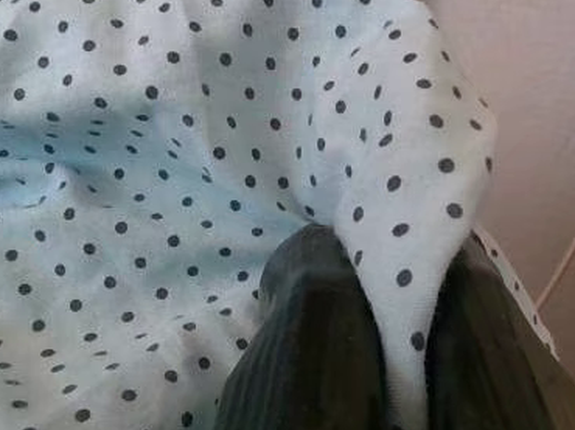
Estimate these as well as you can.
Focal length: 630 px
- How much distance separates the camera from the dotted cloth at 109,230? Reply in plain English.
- In this image, the depth of the dotted cloth at 109,230 is roughly 0.118 meters.
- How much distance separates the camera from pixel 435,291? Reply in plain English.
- In this image, the depth of pixel 435,291 is roughly 0.066 meters.
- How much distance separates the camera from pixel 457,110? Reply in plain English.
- In this image, the depth of pixel 457,110 is roughly 0.079 meters.
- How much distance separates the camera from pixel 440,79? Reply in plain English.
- In this image, the depth of pixel 440,79 is roughly 0.083 meters.
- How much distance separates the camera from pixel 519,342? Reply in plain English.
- In this image, the depth of pixel 519,342 is roughly 0.061 meters.
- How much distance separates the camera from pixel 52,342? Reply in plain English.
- In this image, the depth of pixel 52,342 is roughly 0.105 meters.
